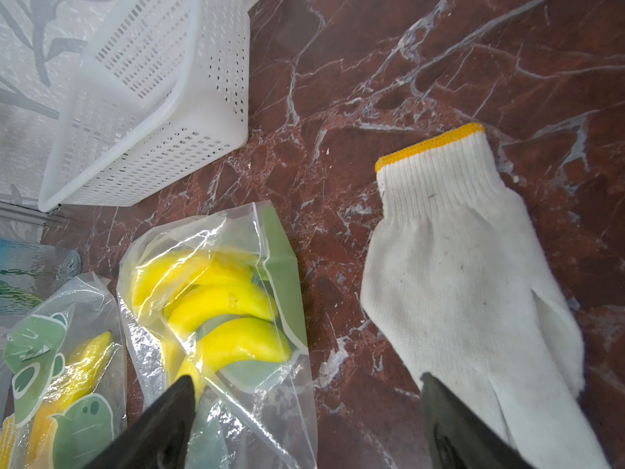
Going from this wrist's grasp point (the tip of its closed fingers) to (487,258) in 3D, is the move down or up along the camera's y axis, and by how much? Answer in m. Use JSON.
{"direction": "up", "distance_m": 0.039}

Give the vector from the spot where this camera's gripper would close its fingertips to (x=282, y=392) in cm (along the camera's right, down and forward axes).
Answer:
(-2.3, 6.9, 11.9)

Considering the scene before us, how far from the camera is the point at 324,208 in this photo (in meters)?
0.234

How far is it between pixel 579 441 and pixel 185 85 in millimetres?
299

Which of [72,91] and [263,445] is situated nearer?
[263,445]

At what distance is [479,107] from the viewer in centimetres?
18.6

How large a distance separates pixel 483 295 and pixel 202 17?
0.909 feet

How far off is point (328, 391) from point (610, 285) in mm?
171

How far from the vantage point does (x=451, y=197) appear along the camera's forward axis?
173 millimetres

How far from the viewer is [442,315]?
6.16 inches

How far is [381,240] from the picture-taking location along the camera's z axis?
189mm

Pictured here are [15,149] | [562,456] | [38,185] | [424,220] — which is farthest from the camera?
[38,185]

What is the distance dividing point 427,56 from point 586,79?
0.101 metres

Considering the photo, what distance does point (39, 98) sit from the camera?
0.469 m

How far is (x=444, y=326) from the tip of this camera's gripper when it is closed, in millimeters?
99

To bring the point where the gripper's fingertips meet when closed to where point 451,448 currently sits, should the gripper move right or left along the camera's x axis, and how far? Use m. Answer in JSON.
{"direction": "right", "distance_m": 0.043}

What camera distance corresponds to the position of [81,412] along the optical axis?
0.338 meters

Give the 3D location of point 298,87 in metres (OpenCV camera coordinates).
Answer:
(-0.015, -0.149, 0.287)

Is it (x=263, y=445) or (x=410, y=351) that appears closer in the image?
(x=410, y=351)

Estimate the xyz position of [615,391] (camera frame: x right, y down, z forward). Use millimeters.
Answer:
(139, 67, 124)

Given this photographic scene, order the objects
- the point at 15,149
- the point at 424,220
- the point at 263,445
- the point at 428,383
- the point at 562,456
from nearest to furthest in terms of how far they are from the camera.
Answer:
1. the point at 428,383
2. the point at 562,456
3. the point at 424,220
4. the point at 263,445
5. the point at 15,149

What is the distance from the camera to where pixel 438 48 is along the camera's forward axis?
21.2cm

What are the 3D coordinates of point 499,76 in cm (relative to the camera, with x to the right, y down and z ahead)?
(12.7, -10.0, 18.3)

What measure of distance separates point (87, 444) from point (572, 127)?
1.828ft

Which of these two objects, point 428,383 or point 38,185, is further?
point 38,185

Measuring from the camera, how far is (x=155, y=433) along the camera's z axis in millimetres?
69

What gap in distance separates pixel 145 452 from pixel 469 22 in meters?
0.292
